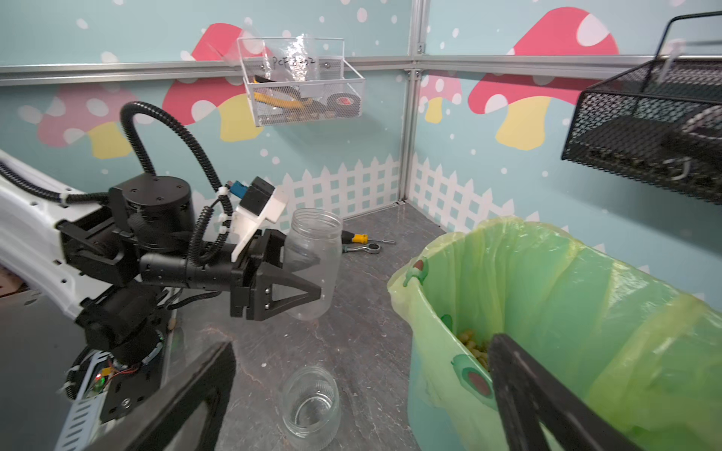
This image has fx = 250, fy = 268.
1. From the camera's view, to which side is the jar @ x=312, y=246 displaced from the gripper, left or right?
left
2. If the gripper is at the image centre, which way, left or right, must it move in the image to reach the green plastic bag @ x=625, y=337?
right
